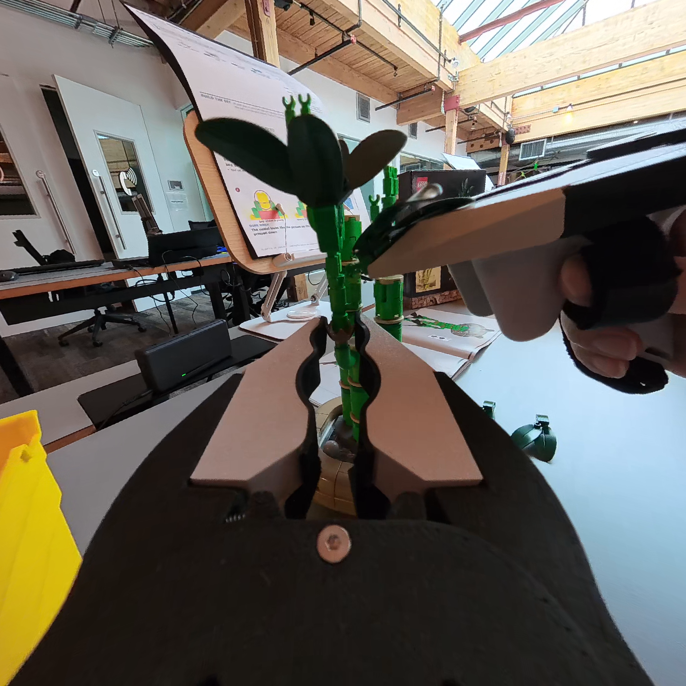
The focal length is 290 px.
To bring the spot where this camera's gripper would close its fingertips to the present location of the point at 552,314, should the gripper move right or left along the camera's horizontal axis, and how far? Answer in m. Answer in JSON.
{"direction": "right", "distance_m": 0.085}

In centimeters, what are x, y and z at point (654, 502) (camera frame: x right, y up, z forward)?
(20.5, -10.5, 19.0)

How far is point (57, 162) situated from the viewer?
10.171 feet

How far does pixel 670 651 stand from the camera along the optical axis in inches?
5.01

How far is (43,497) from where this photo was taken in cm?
14.1

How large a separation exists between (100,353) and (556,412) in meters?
3.150

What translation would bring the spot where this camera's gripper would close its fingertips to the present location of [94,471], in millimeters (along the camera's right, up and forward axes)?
(-215, -125, 96)

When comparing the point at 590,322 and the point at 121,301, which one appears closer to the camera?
the point at 590,322

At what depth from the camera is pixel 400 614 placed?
0.042 meters

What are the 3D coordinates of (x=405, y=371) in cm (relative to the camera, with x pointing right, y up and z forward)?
(2.1, -1.0, 9.5)

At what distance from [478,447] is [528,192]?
3.24 inches

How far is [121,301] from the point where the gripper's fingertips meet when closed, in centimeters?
158.5

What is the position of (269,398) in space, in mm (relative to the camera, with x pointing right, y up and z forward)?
(-22, -16, 85)

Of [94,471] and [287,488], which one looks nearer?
[287,488]

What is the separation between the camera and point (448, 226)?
0.332ft

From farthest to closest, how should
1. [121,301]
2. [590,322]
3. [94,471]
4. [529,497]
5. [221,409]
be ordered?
[121,301]
[94,471]
[590,322]
[221,409]
[529,497]

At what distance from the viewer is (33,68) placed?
2845 millimetres

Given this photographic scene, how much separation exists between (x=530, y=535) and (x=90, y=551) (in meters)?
0.082

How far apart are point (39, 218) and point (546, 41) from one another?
759.7 cm

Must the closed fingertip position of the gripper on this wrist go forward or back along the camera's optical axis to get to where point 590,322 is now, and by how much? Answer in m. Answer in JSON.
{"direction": "back", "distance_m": 0.047}

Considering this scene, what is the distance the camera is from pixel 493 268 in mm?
109

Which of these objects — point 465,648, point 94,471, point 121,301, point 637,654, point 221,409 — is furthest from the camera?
point 121,301

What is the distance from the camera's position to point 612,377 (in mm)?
137

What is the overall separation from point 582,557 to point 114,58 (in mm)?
5257

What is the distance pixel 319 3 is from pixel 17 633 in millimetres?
5690

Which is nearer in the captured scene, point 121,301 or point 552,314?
point 552,314

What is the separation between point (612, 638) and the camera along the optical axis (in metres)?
0.043
